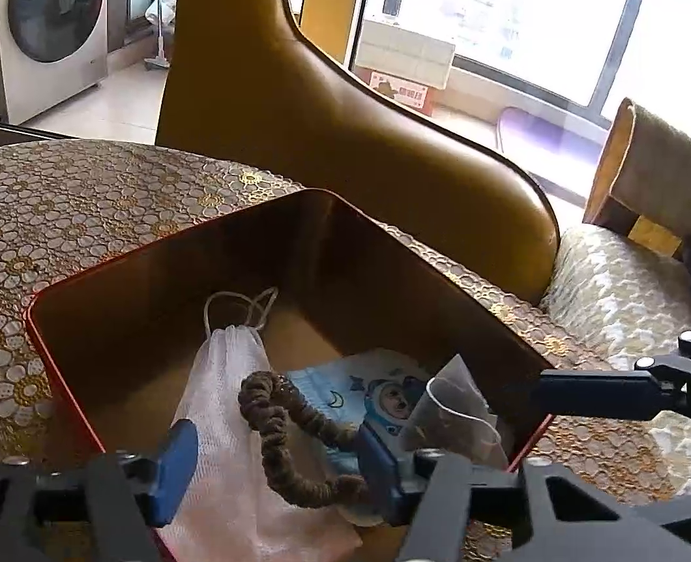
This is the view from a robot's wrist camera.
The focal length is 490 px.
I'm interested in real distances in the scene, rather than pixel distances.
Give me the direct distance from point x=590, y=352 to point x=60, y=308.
It's about 333 mm.
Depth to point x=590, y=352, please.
Depth: 320 mm.
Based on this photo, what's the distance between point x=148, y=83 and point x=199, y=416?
2034 mm
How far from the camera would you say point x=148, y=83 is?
Maybe 1832 mm.
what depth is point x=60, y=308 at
Around 185 mm.
